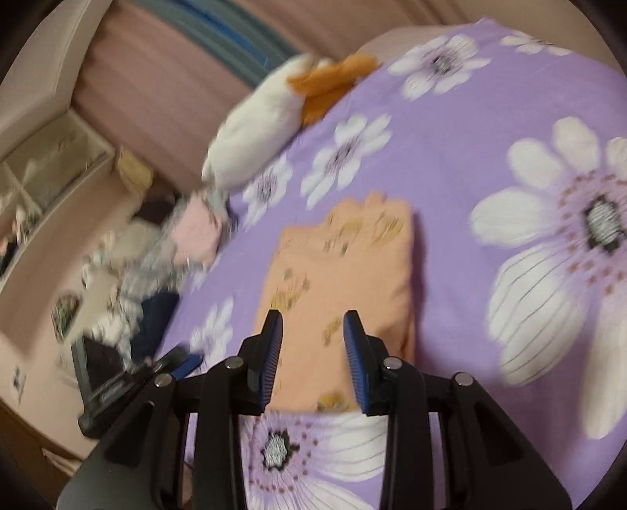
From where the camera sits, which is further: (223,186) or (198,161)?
(198,161)

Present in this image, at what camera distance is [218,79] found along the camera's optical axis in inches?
42.93

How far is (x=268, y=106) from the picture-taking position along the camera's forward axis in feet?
1.793

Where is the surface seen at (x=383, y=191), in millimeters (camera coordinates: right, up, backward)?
(87, 83, -288)

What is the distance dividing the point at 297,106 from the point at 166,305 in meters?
0.824

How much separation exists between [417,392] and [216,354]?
385 millimetres

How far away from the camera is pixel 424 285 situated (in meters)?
0.176

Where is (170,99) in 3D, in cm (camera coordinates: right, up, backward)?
(-99.1, 108.9, -116.3)

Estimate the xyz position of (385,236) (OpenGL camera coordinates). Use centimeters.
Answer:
(6.2, 1.9, -20.5)

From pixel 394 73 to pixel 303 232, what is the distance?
0.443 meters

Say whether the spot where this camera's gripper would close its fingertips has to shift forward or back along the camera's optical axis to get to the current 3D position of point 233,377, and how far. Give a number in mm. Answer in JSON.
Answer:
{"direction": "back", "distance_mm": 60}

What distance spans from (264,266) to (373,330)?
30.1cm

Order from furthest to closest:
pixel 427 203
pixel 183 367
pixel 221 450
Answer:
pixel 427 203 > pixel 183 367 > pixel 221 450

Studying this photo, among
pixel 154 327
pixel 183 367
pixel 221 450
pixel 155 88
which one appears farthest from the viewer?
pixel 155 88

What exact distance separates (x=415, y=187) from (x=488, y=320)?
0.173 meters

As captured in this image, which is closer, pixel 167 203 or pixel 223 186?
pixel 223 186

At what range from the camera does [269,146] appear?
626mm

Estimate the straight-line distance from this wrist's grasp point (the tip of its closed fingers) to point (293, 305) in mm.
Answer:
115

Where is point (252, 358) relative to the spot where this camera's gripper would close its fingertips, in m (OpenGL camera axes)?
(-0.024, 0.000, 0.049)

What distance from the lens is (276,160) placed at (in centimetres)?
66.1

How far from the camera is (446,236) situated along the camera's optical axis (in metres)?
0.183

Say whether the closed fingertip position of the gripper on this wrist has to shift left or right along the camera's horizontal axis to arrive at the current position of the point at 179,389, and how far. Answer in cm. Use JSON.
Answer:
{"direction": "left", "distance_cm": 4.7}

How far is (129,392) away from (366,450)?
195 millimetres

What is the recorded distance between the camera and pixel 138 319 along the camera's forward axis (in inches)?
33.51

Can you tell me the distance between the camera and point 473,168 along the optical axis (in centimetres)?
19.4

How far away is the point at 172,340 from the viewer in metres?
0.633

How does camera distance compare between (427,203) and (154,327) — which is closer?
(427,203)
